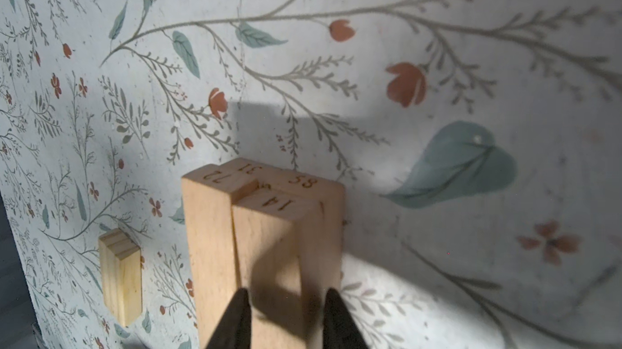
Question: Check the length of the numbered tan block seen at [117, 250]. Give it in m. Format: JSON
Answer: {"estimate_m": 0.066}

